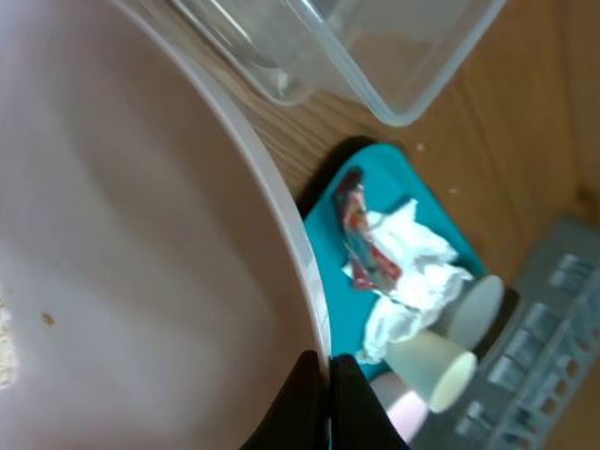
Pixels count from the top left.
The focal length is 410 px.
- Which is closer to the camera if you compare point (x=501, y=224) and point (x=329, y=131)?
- Point (x=329, y=131).
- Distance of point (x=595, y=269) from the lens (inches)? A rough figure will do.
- Roughly 24in.
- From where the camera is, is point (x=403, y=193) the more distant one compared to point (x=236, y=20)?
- Yes.
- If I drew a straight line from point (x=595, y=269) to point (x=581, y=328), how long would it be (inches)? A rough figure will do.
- Roughly 8in.
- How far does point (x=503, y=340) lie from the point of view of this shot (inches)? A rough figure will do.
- Roughly 25in.
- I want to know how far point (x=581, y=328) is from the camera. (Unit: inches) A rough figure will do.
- Roughly 29in.
